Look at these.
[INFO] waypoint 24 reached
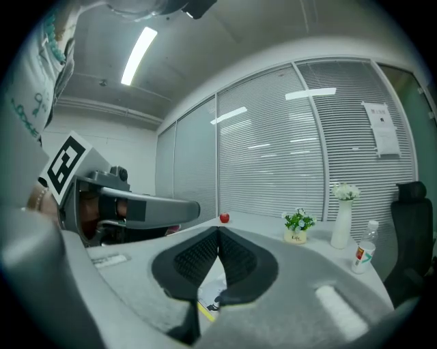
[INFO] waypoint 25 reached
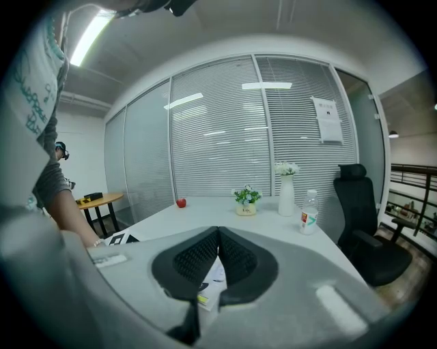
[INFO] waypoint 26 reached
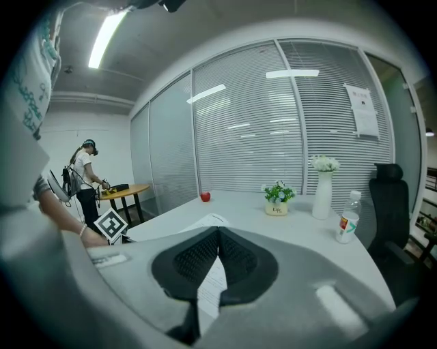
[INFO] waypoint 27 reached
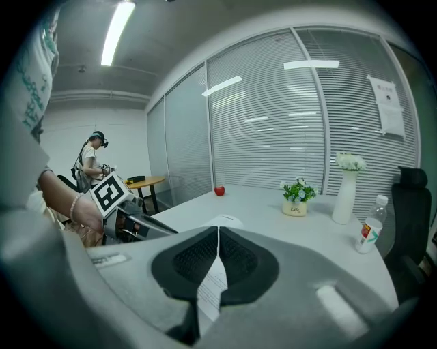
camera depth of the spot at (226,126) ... 1.04 meters
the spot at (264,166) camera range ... 0.89 meters
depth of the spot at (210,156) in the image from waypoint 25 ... 1.07 meters
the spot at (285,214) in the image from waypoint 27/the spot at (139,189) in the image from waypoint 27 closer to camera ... the spot at (285,214) in the image from waypoint 27
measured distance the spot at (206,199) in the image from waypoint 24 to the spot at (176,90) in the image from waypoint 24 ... 2.97 meters
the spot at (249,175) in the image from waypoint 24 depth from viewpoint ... 1.05 meters
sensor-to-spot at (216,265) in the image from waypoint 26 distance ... 0.25 meters
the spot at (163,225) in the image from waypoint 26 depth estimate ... 0.49 meters
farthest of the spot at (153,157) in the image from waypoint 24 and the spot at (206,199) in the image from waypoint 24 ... the spot at (153,157) in the image from waypoint 24
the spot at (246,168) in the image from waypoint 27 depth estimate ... 1.00 meters
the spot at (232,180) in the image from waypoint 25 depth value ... 1.04 meters
